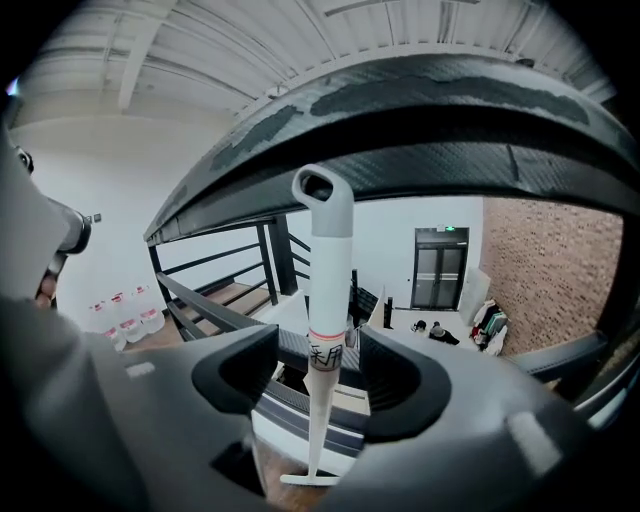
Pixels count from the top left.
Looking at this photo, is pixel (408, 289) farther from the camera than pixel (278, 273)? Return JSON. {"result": true}
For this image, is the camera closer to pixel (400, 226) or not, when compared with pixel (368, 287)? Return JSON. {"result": true}
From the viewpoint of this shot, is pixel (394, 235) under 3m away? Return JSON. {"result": false}
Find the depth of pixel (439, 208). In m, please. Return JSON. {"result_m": 3.92}
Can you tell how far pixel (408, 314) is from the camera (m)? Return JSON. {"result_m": 4.90}
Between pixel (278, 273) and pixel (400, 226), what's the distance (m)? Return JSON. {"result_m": 4.45}
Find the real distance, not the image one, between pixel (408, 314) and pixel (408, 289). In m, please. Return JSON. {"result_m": 0.96}
